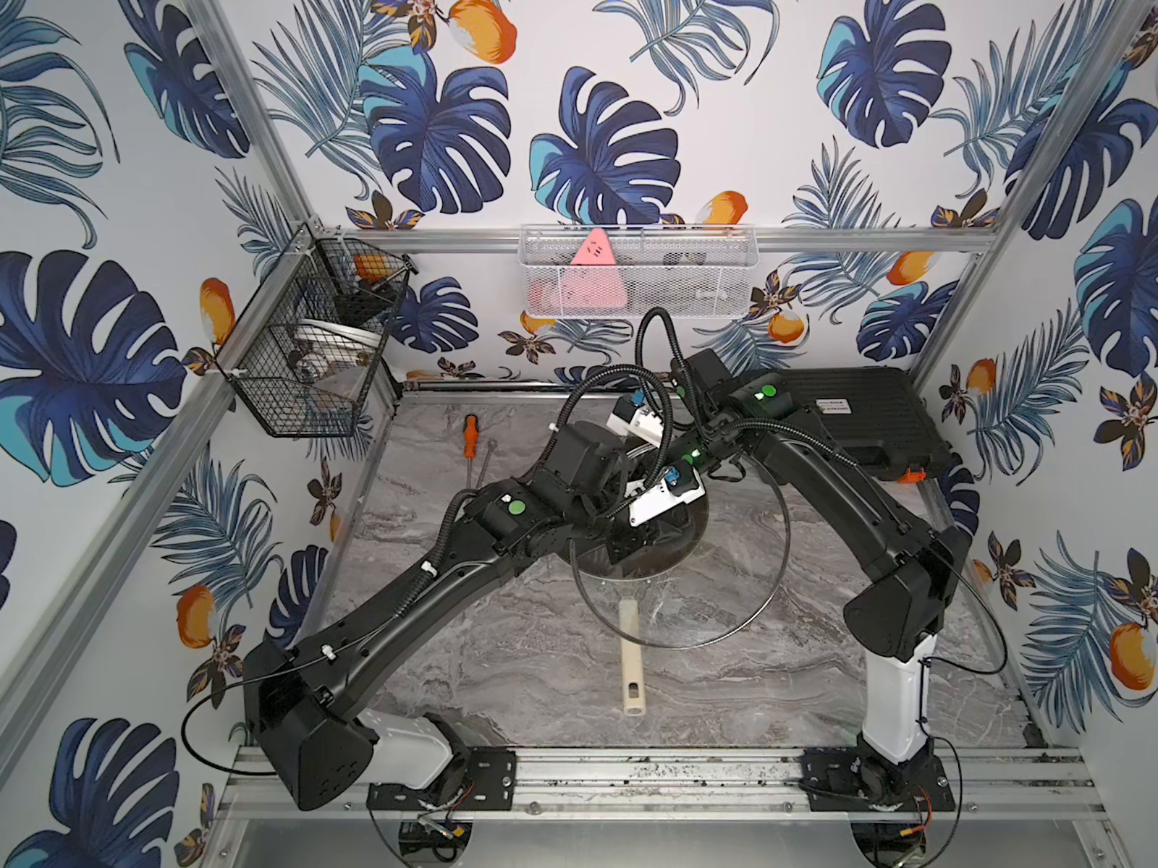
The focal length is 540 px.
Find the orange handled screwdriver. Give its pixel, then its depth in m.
(471, 434), 1.150 m
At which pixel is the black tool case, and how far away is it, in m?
(883, 410), 1.121 m
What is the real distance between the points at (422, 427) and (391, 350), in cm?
19.7
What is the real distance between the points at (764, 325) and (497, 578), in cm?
84.0
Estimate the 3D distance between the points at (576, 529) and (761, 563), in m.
0.519
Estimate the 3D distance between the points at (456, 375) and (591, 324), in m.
0.388
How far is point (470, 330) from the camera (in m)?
1.144
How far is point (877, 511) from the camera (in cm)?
51.5
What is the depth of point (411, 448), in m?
1.154
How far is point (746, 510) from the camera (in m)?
1.051
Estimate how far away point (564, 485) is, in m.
0.537
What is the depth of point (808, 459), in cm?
54.5
